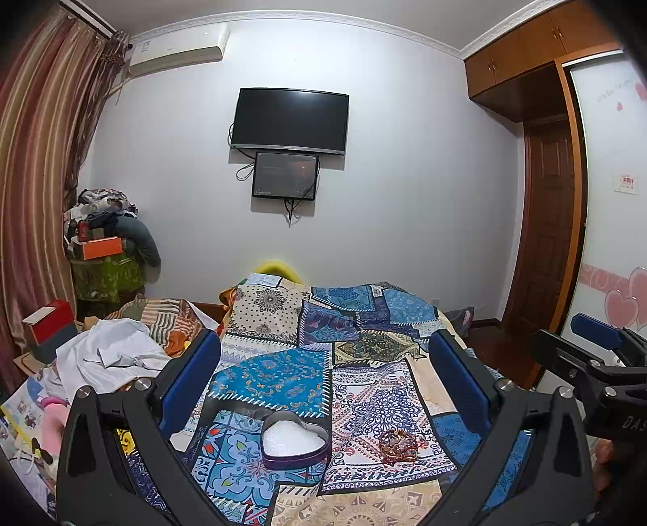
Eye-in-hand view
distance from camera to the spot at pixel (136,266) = 53 in
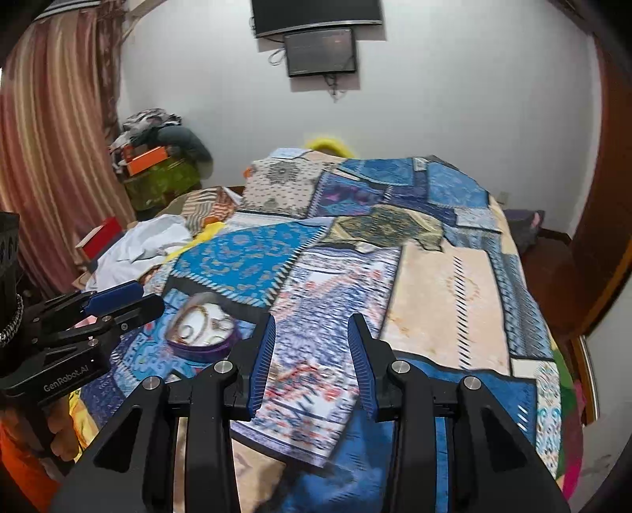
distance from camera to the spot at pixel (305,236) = 19 in
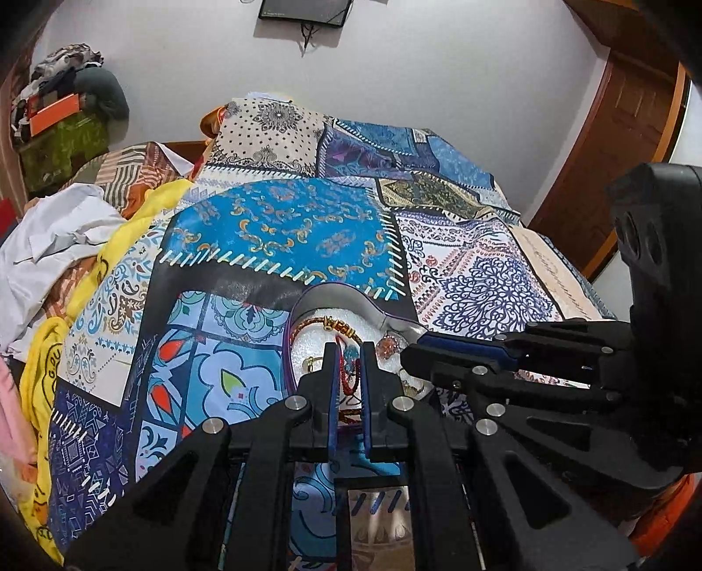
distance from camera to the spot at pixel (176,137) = 42 in
